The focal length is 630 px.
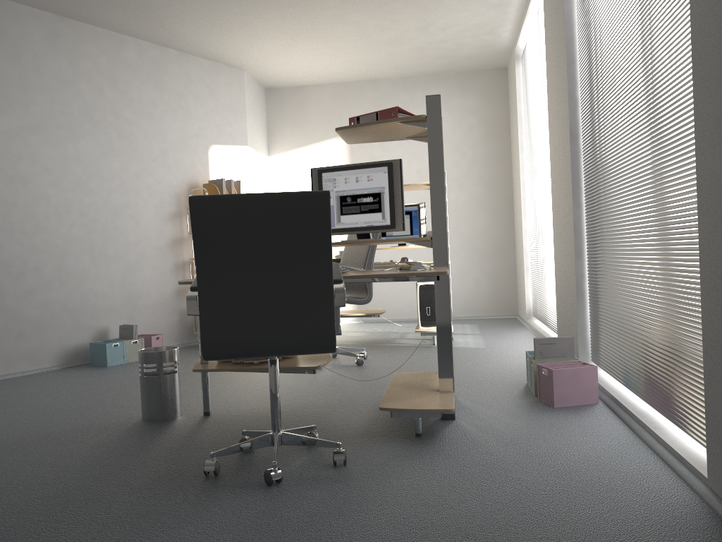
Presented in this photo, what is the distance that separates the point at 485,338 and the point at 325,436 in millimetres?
3254

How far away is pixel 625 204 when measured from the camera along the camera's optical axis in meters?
3.01

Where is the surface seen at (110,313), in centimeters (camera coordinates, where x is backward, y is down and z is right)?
(-564, 38, -226)

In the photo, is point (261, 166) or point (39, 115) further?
point (261, 166)

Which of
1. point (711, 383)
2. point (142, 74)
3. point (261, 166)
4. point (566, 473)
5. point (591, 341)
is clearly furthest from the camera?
point (261, 166)

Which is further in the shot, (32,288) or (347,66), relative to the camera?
(347,66)

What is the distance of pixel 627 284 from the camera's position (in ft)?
9.92

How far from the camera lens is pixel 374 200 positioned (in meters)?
3.30

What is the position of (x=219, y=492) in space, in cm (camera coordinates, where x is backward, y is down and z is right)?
(-221, 78, -50)

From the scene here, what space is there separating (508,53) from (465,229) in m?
2.04

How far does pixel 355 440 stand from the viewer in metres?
2.76

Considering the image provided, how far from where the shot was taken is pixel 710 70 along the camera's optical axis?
182cm

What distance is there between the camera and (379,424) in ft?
9.86

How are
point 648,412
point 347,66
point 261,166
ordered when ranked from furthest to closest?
point 261,166 → point 347,66 → point 648,412

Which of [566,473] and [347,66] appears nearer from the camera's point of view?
[566,473]

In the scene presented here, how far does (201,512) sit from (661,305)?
1.93 meters

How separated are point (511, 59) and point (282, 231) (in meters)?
5.67

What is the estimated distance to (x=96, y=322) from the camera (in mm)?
5528

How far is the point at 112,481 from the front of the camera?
7.80ft

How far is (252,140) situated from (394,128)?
4.40m

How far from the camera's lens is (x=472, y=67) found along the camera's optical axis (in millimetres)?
7404

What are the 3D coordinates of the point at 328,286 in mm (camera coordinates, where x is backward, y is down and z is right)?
(-2269, 55, -116)

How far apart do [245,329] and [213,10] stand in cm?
406
